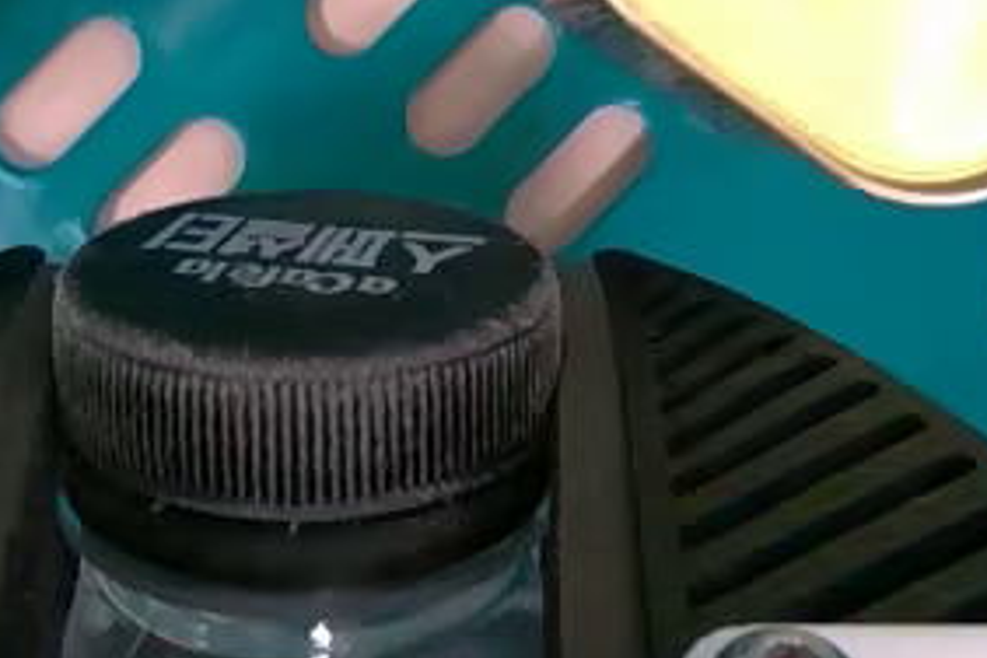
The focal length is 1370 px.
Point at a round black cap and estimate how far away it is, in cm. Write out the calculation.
Position in the image: (302, 379)
Edge pixels: (57, 390), (554, 390)
Apparent size = 554 - 57 = 497 px
Real size: about 3.8 cm
Distance from the camera = focal length * real size / apparent size = 1370 * 3.8 / 497 = 10.5 cm
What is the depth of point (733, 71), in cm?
12.6
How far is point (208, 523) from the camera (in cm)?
10.0
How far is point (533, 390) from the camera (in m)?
0.105
